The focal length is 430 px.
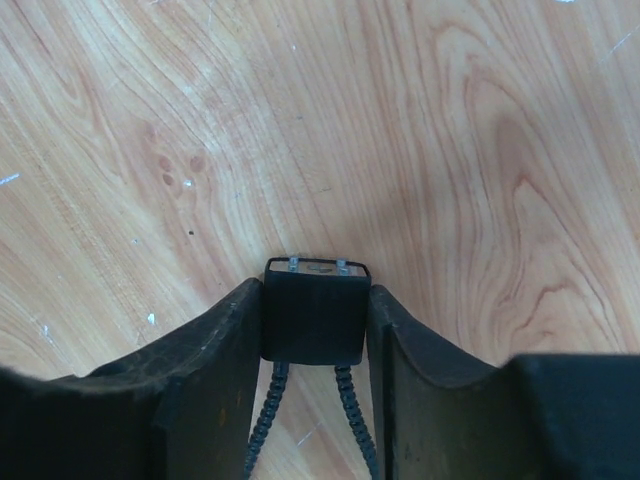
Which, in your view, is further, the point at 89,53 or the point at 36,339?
the point at 36,339

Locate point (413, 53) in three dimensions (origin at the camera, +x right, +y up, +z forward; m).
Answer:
(0.030, 0.060, 0.136)

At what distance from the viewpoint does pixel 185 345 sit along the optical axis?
3.50 inches

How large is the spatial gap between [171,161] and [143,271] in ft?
0.133

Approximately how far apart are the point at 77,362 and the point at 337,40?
0.485 ft

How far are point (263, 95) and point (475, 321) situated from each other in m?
0.107

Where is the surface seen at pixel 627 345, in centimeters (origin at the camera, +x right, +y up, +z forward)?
(11.2, -3.8, 15.2)

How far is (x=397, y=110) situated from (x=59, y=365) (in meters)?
0.154

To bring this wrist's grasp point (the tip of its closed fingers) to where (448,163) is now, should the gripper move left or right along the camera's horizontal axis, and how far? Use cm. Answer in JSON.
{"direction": "right", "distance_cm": 4.5}

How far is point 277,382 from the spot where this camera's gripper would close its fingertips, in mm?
36

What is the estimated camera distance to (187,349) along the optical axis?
8.7 centimetres

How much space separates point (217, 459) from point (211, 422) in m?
0.010

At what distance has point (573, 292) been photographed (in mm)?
149

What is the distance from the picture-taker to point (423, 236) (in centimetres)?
14.7

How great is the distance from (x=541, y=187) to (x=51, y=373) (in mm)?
190

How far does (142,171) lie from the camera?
0.482 feet

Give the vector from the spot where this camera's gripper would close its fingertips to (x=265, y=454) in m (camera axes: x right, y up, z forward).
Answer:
(-0.019, -0.066, 0.017)

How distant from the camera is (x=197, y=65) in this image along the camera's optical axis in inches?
5.50

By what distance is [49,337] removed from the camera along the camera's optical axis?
160 mm

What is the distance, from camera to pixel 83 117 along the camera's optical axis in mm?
144

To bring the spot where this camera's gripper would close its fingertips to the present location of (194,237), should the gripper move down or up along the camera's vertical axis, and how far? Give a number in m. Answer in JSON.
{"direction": "up", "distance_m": 0.018}

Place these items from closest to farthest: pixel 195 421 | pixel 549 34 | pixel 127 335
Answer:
pixel 195 421
pixel 549 34
pixel 127 335

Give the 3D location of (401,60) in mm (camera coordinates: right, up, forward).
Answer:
(26, 58, 137)

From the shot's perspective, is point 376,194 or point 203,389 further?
point 376,194

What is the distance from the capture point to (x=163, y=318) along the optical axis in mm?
157

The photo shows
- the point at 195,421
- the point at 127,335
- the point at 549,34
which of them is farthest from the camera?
the point at 127,335
